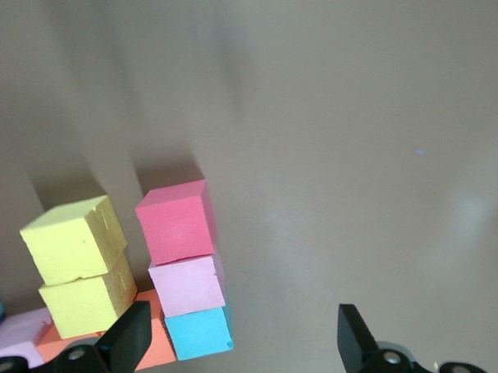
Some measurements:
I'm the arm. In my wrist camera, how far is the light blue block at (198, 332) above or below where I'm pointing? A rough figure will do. 89 millimetres down.
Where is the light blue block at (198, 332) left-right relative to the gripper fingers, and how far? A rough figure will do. 59 millimetres to the left.
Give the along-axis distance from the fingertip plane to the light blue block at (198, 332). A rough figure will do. Approx. 157 millimetres.
